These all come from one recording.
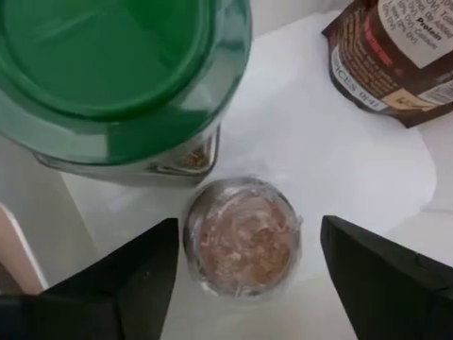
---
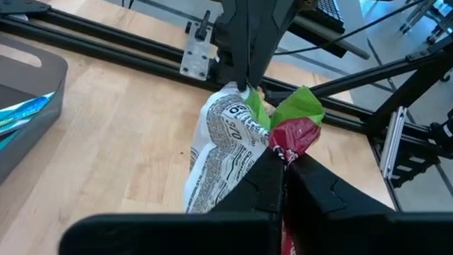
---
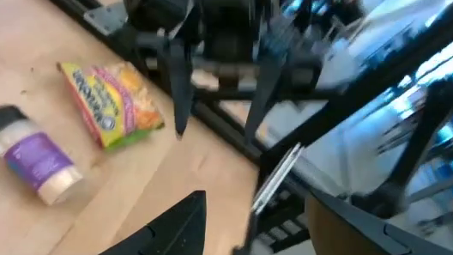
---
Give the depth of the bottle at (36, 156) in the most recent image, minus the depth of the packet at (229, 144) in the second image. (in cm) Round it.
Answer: 15
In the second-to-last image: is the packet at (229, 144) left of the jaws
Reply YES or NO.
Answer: YES
